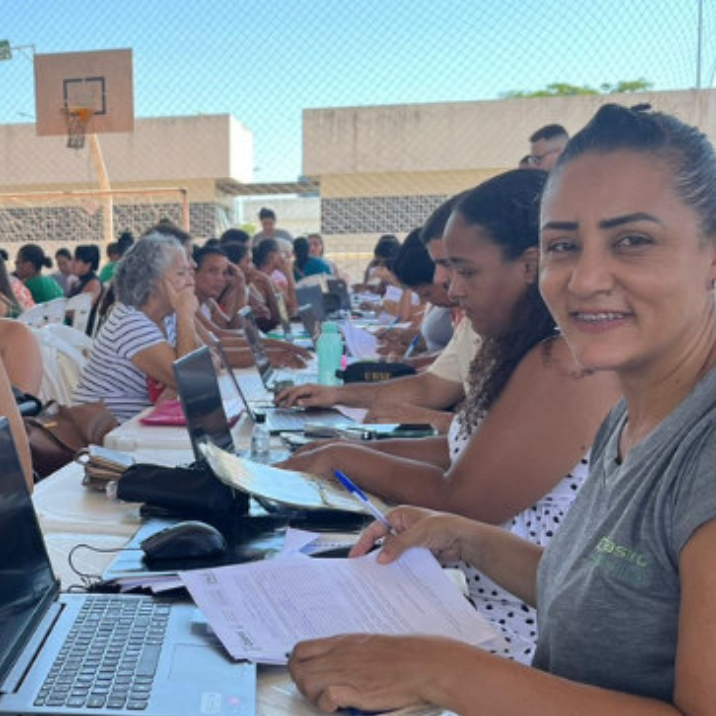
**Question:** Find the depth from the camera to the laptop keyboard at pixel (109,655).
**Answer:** About 138 cm.

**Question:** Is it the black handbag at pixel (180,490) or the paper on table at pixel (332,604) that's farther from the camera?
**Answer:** the black handbag

